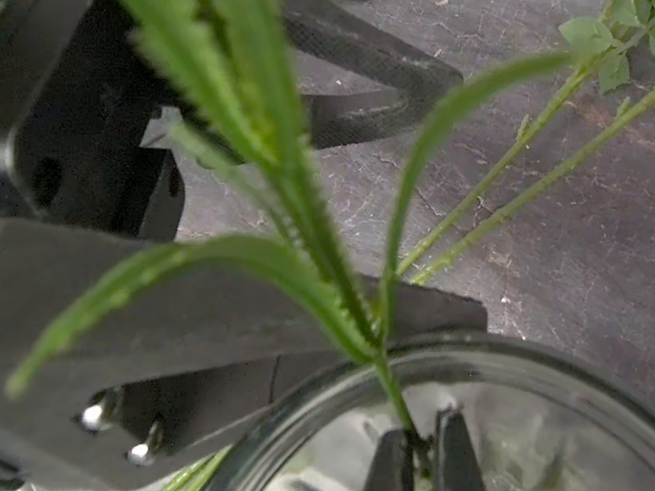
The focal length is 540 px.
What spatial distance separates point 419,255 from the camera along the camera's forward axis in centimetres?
31.7

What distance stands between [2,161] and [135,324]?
3.2 centimetres

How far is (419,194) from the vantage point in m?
0.326

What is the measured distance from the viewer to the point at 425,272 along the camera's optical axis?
31.2 centimetres

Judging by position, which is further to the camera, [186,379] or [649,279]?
[649,279]

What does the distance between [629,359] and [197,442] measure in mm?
238

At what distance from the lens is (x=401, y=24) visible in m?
0.361

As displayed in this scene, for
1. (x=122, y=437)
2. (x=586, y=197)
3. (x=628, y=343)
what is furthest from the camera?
(x=586, y=197)

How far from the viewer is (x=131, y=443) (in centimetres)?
10.7

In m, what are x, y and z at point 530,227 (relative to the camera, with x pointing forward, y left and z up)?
(0.300, -0.119, 0.010)

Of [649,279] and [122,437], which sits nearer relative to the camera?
[122,437]

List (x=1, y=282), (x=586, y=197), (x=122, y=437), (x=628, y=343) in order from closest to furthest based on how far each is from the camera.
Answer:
(x=1, y=282)
(x=122, y=437)
(x=628, y=343)
(x=586, y=197)

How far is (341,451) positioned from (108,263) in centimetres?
6.2

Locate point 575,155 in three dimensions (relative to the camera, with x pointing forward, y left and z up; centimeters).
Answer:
(30.0, -14.8, 5.0)

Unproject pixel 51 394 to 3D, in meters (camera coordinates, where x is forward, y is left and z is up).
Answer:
(0.084, 0.037, -0.018)

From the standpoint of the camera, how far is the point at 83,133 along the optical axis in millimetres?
107

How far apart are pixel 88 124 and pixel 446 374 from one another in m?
0.083

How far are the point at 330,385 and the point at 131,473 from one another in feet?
0.126

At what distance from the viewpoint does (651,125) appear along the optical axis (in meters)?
0.290

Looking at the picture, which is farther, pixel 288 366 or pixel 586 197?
pixel 586 197

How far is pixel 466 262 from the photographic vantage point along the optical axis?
308mm

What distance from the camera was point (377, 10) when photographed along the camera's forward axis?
370mm

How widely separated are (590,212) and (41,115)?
279 mm
